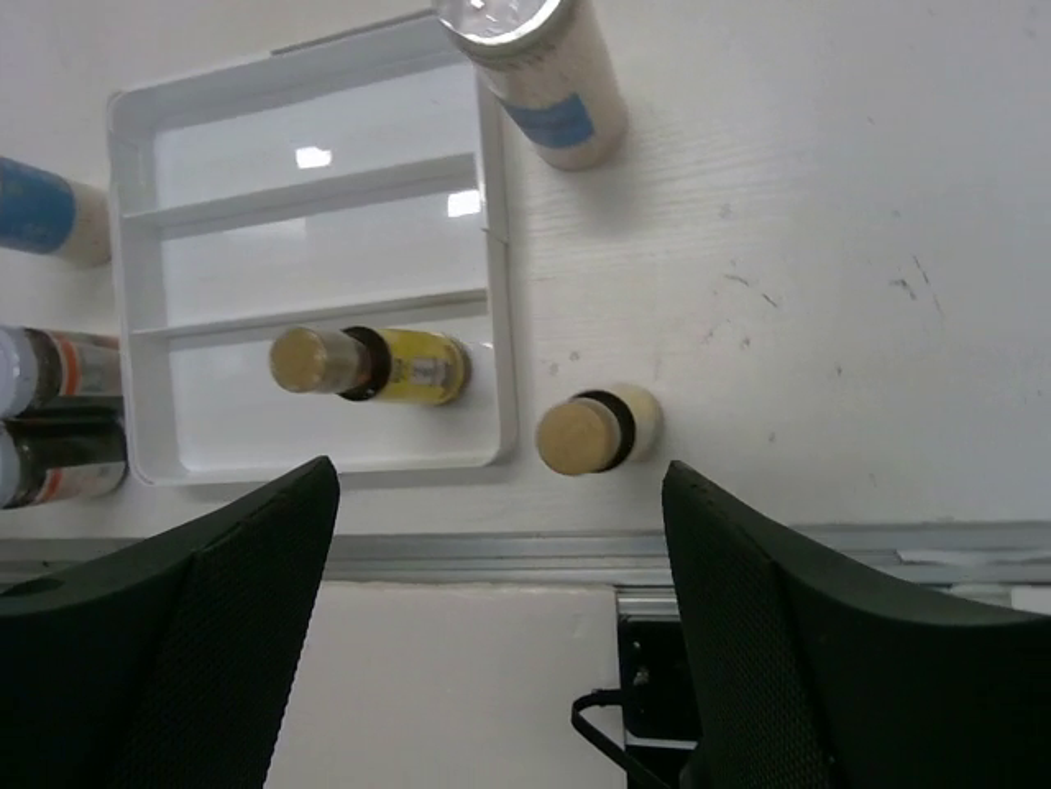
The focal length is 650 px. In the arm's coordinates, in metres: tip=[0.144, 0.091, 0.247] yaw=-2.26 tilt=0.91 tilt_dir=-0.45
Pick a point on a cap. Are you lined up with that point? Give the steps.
Cap: at (578, 434)
Going straight down, the gripper lands at: (581, 446)
Gap right in the picture ≈ -0.001 m
Gap up in the picture ≈ 0.004 m
Picture right, in the arm's axes = (cos(yaw), sin(yaw)) = (cos(-2.26), sin(-2.26)) = (-0.636, -0.772)
Picture up, in the arm's axes = (-sin(yaw), cos(yaw)) = (0.772, -0.636)
Move = gap right * picture right + gap up * picture up = -0.001 * (-0.636, -0.772) + 0.004 * (0.772, -0.636) = (0.004, -0.002) m
New position = tip + move = (0.144, 0.091) + (0.004, -0.002) = (0.148, 0.089) m
Distance to move = sqrt(0.004^2 + (-0.002)^2) = 0.004 m
Lined up (within 0.02 m)? 0.004 < 0.02, so yes
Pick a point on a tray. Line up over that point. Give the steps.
Tray: at (316, 184)
Going straight down, the gripper lands at: (581, 446)
Gap right in the picture ≈ -0.209 m
Gap up in the picture ≈ 0.157 m
Picture right, in the arm's axes = (cos(yaw), sin(yaw)) = (cos(-2.26), sin(-2.26)) = (-0.636, -0.772)
Picture up, in the arm's axes = (-sin(yaw), cos(yaw)) = (0.772, -0.636)
Move = gap right * picture right + gap up * picture up = -0.209 * (-0.636, -0.772) + 0.157 * (0.772, -0.636) = (0.254, 0.061) m
New position = tip + move = (0.144, 0.091) + (0.254, 0.061) = (0.398, 0.152) m
Distance to move = sqrt(0.254^2 + 0.061^2) = 0.261 m
Lined up before moving (within 0.02 m)? 0.261 >= 0.02, so no
